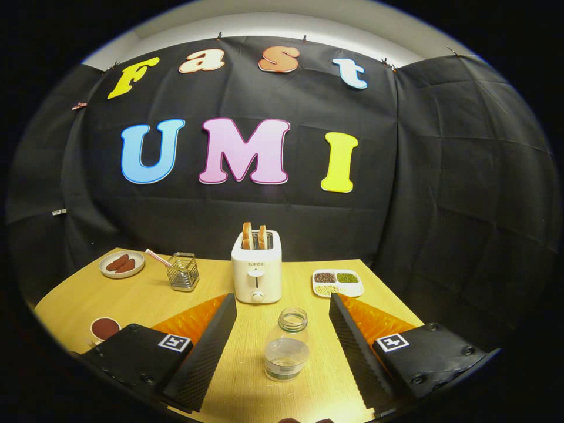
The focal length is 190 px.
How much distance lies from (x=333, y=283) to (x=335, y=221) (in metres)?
0.359

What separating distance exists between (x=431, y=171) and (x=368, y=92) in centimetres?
55.9

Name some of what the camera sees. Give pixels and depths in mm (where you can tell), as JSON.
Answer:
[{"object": "wire basket", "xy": [183, 272]}, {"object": "white toaster", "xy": [257, 273], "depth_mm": 398}, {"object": "small white tray", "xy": [338, 282], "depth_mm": 515}, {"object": "table", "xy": [311, 393]}, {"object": "cup", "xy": [104, 329]}, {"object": "bottle", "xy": [286, 346], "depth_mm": 163}]

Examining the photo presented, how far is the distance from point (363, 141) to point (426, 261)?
721 mm

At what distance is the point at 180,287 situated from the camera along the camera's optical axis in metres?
0.451

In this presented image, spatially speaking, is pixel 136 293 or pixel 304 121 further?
pixel 304 121

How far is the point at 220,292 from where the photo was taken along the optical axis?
475 mm

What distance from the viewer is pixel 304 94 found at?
27.42 inches

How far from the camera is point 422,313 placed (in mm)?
665

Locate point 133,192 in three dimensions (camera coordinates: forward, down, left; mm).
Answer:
(639, -102, 630)

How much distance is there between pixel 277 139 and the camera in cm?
70.7

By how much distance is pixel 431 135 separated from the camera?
66.4 cm

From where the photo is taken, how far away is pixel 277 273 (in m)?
0.420

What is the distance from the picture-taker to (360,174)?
2.598 feet

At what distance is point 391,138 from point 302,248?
0.765 meters

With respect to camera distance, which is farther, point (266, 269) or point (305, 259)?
point (305, 259)

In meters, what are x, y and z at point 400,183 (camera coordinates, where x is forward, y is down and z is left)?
(0.832, -0.171, -0.594)

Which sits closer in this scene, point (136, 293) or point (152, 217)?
point (136, 293)
